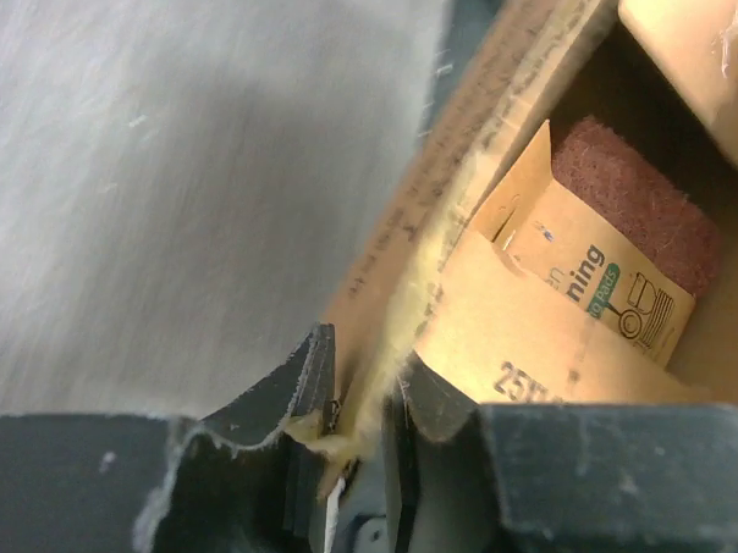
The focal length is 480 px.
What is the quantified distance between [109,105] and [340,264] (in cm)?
14.6

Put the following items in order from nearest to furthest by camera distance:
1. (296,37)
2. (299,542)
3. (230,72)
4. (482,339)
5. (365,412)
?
(299,542) → (365,412) → (482,339) → (230,72) → (296,37)

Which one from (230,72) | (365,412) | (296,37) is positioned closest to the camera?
(365,412)

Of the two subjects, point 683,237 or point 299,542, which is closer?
point 299,542

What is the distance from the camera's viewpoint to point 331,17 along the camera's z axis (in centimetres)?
29.5

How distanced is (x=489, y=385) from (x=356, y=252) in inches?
5.36

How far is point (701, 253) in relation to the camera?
24.2 centimetres

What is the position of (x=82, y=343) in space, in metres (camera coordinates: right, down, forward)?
(-0.121, 0.028, 0.200)

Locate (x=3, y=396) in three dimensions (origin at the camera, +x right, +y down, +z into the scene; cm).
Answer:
(-14.1, 4.6, 18.2)

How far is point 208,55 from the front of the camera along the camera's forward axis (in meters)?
0.241

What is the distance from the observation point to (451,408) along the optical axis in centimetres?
8.2

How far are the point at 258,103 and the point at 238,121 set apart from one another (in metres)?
0.017

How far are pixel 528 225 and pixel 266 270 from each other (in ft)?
0.446

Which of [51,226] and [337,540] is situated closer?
[51,226]

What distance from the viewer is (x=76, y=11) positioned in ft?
0.661

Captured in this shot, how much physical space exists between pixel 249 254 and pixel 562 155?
0.537ft

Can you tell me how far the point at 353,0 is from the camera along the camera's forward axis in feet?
1.007

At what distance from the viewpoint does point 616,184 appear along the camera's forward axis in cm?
23.6

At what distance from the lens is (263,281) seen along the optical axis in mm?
258

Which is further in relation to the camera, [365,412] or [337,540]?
[337,540]

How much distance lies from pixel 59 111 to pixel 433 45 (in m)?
0.263

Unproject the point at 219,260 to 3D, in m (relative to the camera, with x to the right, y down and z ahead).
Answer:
(-0.076, -0.008, 0.242)

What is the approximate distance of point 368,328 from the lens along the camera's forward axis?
0.404ft
